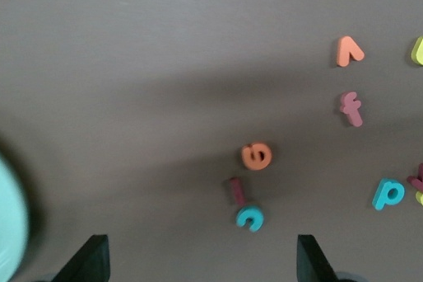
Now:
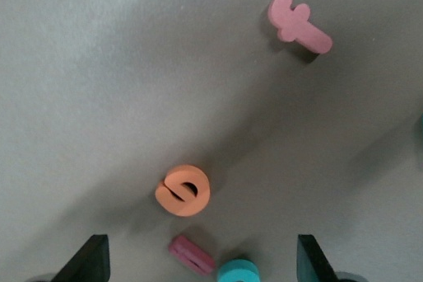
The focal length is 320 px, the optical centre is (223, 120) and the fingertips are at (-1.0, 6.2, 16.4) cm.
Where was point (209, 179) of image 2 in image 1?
[272, 156]
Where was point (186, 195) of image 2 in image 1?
[257, 158]
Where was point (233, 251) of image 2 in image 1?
[256, 200]
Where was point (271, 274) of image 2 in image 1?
[269, 221]
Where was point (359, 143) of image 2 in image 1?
[347, 177]
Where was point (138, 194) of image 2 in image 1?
[231, 148]
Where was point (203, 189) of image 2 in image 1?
[266, 160]
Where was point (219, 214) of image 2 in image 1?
[262, 177]
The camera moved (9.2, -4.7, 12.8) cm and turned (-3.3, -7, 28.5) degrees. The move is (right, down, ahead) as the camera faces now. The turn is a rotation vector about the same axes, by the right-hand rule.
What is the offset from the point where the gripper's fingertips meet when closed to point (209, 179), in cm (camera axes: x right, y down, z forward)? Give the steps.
Match in image 1: (272, 156)
Lens distortion: small
Corrected for the turn = (272, 156) rotated by (3.3, 7, -28.5) degrees = (318, 101)
Disparity in x = 318 - 209 = 109 px
Pixels from centre = 318 - 223 = 95 px
Depth = (focal length * move right - pixels from centre * move ahead) / disparity = (320 * 9.2 - 95 * 12.8) / 109 = (2944 - 1216) / 109 = 1728 / 109 = 15.9 cm
Right of the camera = (x - centre x) * depth / focal length = (209 - 223) * 15.9 / 320 = -0.7 cm
Down from the camera = (y - centre y) * depth / focal length = (179 - 120) * 15.9 / 320 = 2.9 cm
Offset = (right, down, depth) - fingertips = (-0.7, 2.9, 15.9) - (-1.0, 6.2, 16.4) = (0.3, -3.3, -0.5) cm
Between the fingers? no
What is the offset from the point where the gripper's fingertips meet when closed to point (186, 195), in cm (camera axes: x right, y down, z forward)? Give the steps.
Match in image 1: (257, 158)
Lens distortion: small
Corrected for the turn = (257, 158) rotated by (3.3, 7, -28.5) degrees = (305, 110)
Disparity in x = 305 - 186 = 119 px
Pixels from centre = 305 - 223 = 82 px
Depth = (focal length * move right - pixels from centre * move ahead) / disparity = (320 * 9.2 - 82 * 12.8) / 119 = (2944 - 1049.6) / 119 = 1894.4 / 119 = 15.9 cm
Right of the camera = (x - centre x) * depth / focal length = (186 - 223) * 15.9 / 320 = -1.8 cm
Down from the camera = (y - centre y) * depth / focal length = (195 - 120) * 15.9 / 320 = 3.7 cm
Offset = (right, down, depth) - fingertips = (-1.8, 3.7, 15.9) - (-1.0, 6.2, 16.4) = (-0.8, -2.5, -0.5) cm
Between the fingers? no
